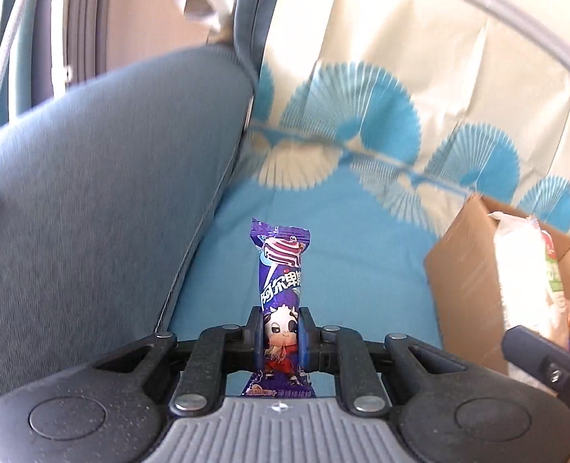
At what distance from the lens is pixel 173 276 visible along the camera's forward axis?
0.246 meters

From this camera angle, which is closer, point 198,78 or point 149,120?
point 149,120

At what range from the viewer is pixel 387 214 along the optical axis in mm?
460

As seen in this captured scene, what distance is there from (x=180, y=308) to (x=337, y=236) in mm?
218

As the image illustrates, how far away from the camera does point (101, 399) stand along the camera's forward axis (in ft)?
0.171

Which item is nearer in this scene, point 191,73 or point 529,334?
point 529,334

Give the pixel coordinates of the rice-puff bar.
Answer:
(524, 278)

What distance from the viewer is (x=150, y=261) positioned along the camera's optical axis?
0.622 ft

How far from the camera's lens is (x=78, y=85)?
58.2cm

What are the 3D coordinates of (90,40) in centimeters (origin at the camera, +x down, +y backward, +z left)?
(-49.8, -54.2, 49.7)

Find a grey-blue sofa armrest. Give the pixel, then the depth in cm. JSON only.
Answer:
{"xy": [99, 197], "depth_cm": 13.9}

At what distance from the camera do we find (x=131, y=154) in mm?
173

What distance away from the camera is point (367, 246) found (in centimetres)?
38.8

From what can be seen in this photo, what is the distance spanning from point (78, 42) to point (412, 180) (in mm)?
840

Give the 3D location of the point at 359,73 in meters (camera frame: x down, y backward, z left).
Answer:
(-0.277, -0.470, -0.129)

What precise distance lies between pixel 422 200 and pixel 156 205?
48.3 centimetres

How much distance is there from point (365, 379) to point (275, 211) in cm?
33.7

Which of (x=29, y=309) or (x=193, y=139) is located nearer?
(x=29, y=309)

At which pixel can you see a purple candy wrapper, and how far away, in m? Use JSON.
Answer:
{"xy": [280, 278], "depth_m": 0.147}

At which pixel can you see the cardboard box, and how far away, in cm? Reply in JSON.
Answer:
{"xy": [466, 295], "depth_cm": 28.6}

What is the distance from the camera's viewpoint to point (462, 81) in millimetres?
469
